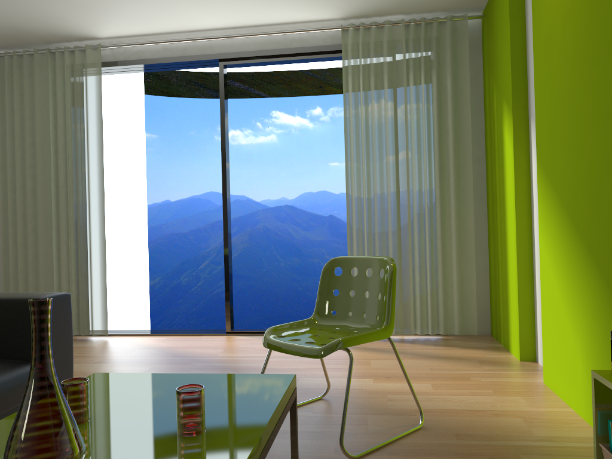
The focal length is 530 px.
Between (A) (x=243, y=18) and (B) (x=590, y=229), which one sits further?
(A) (x=243, y=18)

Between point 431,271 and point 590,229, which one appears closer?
point 590,229

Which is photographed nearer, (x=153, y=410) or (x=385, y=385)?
(x=153, y=410)

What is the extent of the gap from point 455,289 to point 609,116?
2400 millimetres

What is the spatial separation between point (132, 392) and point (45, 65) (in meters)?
3.97

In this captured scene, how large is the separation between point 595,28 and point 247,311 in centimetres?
934

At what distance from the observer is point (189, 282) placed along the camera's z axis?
10.7 meters

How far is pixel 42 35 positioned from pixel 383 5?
2.90 m

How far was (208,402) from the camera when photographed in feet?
5.52

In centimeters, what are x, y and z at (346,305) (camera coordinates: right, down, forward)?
(20, 37, 259)

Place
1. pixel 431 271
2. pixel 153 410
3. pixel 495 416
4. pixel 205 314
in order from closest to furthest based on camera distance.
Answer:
pixel 153 410
pixel 495 416
pixel 431 271
pixel 205 314

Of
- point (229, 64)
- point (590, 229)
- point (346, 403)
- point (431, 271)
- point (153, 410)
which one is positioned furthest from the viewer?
point (229, 64)

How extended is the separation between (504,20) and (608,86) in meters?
1.82

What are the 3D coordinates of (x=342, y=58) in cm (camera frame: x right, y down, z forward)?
(30, -141, 439)

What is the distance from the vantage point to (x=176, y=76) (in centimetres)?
1064

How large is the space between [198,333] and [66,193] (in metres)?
1.73

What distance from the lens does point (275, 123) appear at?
1086 centimetres

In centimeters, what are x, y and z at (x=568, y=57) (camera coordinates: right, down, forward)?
(122, -80, 246)

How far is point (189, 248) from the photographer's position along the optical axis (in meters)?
10.7

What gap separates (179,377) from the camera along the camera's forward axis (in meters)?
1.99

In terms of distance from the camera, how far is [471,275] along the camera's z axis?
4.24 meters

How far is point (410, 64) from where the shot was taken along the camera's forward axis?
4.32 metres

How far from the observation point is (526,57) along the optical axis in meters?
3.47
